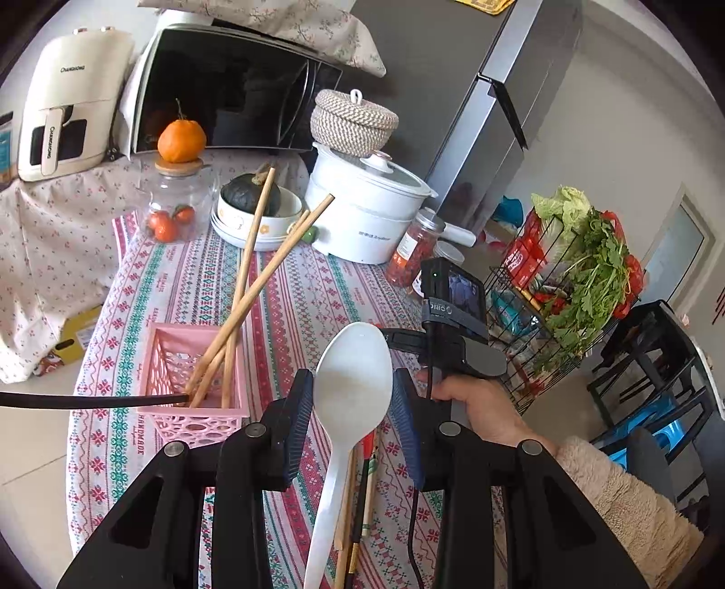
From the lens, the white spoon located at x=351, y=408 is about 12.0 centimetres away.
The estimated depth of the pink basket located at x=190, y=426 from the camera is 16.4 centimetres.
From the camera's viewpoint, the farther of the white electric pot located at x=367, y=213 and the surface at x=566, y=168 is the surface at x=566, y=168.
The white spoon located at x=351, y=408 and the pink basket located at x=190, y=426 are 13.3 centimetres apart.
Between the surface at x=189, y=277 and the surface at x=128, y=296, the lens is nearest to the surface at x=128, y=296.
Seen from the camera, the surface at x=413, y=248 lies at a depth of 49.1 centimetres.
